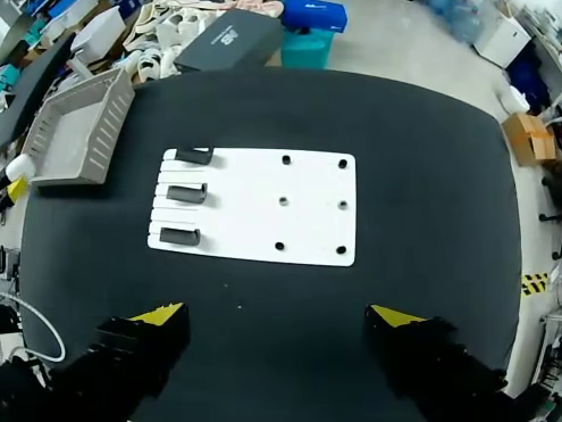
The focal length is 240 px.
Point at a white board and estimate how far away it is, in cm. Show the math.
Pixel: (263, 204)
Edges: (250, 259), (257, 149)
Apparent size = sqrt((257 - 250)**2 + (259 - 149)**2) = 110 px
Actual size ~ 15.8 cm
Depth = focal length * actual size / apparent size = 240 * 15.8 / 110 = 34.5 cm
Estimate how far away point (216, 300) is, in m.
0.312
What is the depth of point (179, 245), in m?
0.325
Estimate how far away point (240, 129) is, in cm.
36.0
